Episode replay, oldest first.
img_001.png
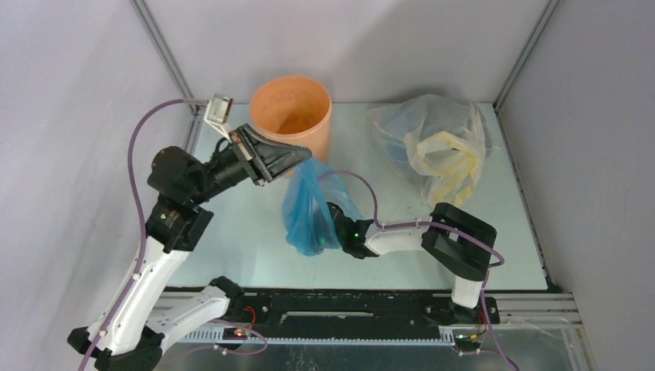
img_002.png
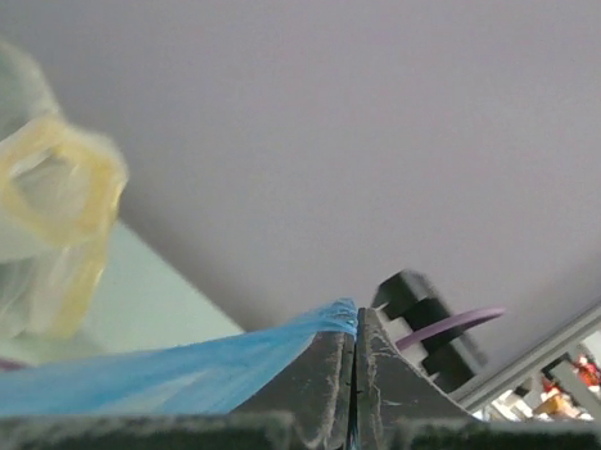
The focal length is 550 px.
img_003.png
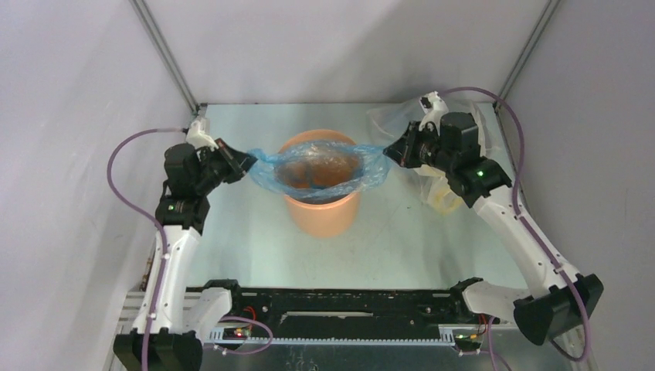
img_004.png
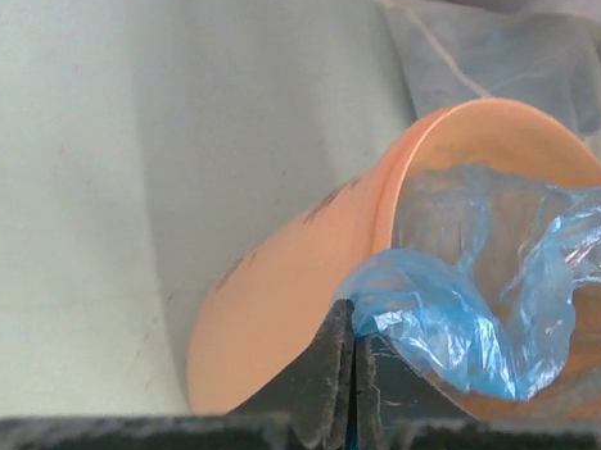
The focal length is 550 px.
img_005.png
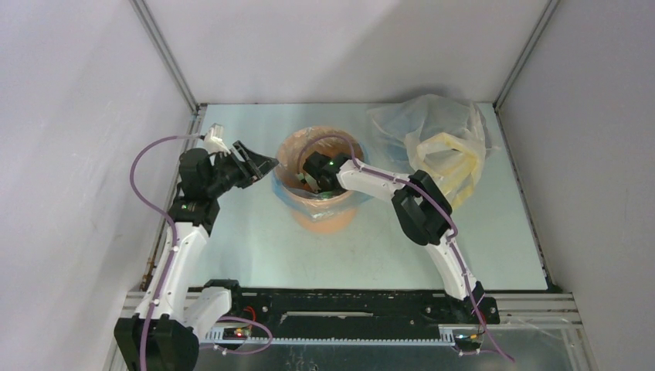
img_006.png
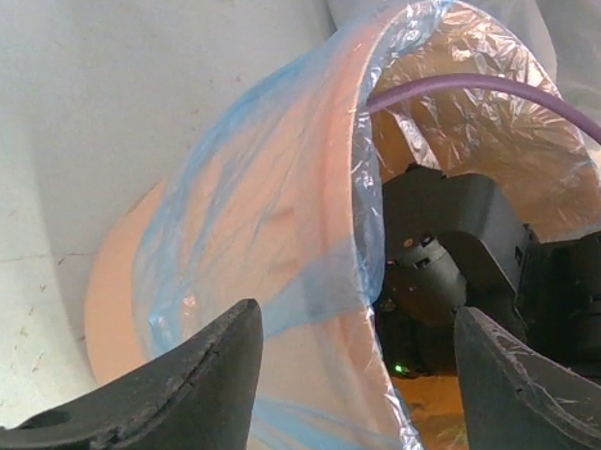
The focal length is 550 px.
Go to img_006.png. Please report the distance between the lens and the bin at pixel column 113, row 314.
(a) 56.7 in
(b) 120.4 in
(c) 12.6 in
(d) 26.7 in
(c) 12.6 in

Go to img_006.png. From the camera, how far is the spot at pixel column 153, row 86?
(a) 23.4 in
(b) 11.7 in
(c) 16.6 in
(c) 16.6 in

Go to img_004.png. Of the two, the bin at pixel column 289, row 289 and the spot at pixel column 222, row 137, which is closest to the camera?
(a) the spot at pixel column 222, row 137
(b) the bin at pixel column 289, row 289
(b) the bin at pixel column 289, row 289

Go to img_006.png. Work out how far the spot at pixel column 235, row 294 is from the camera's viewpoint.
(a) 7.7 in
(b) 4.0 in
(a) 7.7 in

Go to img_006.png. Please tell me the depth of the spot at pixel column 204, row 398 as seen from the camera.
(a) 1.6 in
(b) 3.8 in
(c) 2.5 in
(b) 3.8 in

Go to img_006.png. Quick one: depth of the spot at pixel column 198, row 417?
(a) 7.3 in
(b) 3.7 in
(b) 3.7 in

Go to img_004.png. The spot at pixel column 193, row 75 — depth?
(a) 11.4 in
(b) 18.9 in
(b) 18.9 in

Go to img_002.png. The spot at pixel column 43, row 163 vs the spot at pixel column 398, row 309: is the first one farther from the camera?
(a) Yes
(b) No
(a) Yes

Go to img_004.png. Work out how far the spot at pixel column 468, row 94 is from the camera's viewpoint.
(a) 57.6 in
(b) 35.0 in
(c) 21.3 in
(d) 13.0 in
(c) 21.3 in

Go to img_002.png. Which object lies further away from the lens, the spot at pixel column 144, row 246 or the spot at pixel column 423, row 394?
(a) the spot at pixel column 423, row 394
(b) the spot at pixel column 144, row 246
(b) the spot at pixel column 144, row 246

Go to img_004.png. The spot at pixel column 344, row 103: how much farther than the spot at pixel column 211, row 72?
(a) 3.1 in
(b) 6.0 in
(a) 3.1 in

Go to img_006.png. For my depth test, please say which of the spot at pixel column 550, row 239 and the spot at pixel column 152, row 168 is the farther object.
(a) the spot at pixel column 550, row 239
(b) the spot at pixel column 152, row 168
(b) the spot at pixel column 152, row 168

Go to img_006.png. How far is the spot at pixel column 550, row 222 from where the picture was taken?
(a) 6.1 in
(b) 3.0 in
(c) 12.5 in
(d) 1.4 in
(c) 12.5 in

